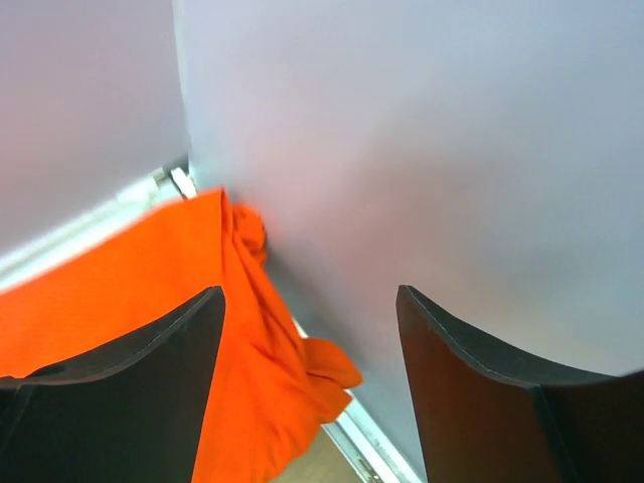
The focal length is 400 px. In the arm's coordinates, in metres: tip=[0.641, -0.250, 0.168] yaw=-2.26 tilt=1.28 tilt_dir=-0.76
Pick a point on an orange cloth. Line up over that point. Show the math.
Orange cloth: at (278, 382)
Going straight down, the gripper lands at: (269, 343)
Gap right in the picture ≈ 0.006 m
Gap up in the picture ≈ -0.025 m
Picture right, in the arm's axes = (cos(yaw), sin(yaw)) = (cos(-2.26), sin(-2.26)) = (-0.636, -0.772)
Picture up, in the arm's axes = (-sin(yaw), cos(yaw)) = (0.772, -0.636)
Move = gap right × picture right + gap up × picture up = 0.006 × (-0.636, -0.772) + (-0.025) × (0.772, -0.636) = (-0.023, 0.011) m
Target = tip + move = (0.641, -0.250) + (-0.023, 0.011) = (0.618, -0.239) m
Length of the move = √((-0.023)² + 0.011²) = 0.025 m
Lined up before the move (within 0.02 m)? 0.025 ≥ 0.02, so no
